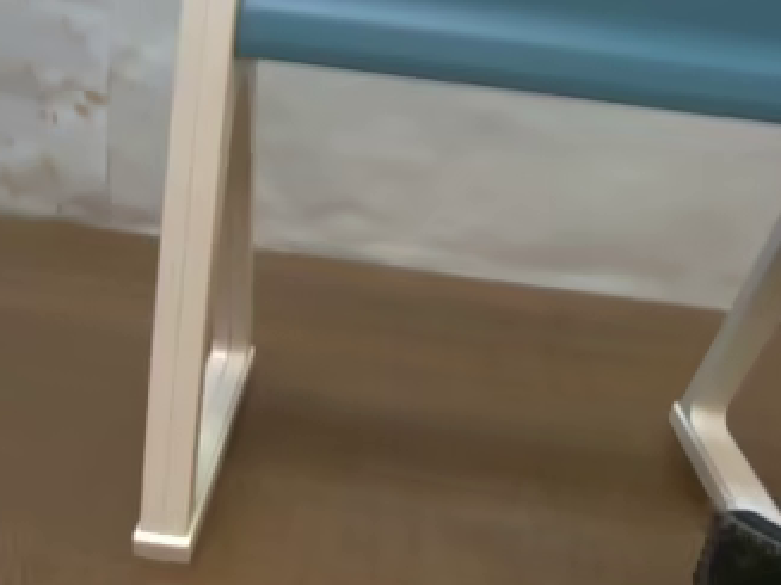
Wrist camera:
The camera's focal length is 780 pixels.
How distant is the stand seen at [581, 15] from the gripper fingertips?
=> Around 25.4 cm, I'd say.
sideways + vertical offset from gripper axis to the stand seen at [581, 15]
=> Move 8.8 cm to the right and 2.3 cm up.
